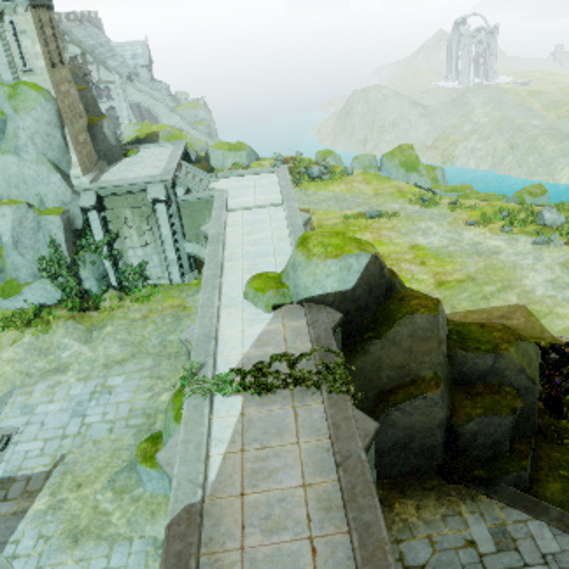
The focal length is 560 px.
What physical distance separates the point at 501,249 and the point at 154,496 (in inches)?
907

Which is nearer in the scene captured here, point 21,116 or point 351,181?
point 21,116

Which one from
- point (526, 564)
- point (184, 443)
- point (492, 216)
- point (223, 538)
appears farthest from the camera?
point (492, 216)

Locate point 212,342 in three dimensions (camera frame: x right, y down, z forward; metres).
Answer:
(-2.10, 1.73, 16.85)

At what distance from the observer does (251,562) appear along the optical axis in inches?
407

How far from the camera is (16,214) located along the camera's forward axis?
2727 centimetres

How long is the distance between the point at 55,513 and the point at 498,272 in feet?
75.3

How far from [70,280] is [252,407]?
18309mm

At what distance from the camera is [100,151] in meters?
32.5

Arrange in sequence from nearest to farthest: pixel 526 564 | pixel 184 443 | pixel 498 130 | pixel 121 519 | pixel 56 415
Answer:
pixel 184 443
pixel 526 564
pixel 121 519
pixel 56 415
pixel 498 130

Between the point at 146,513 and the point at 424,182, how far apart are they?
113 ft

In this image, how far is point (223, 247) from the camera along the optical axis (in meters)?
23.5

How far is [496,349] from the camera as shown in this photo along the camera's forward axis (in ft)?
58.7

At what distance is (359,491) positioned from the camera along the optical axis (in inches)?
441

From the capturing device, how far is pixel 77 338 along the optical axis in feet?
90.1

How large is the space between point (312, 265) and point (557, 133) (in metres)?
60.8

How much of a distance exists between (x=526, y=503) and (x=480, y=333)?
5414mm

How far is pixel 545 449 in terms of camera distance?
18.4m

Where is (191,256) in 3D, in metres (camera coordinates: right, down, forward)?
(-5.15, -1.58, 31.98)

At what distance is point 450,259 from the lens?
31.0 metres

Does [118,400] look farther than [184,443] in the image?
Yes

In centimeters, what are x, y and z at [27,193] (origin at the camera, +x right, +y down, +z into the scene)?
(-1247, -444, 2807)

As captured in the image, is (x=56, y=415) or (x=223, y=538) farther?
(x=56, y=415)
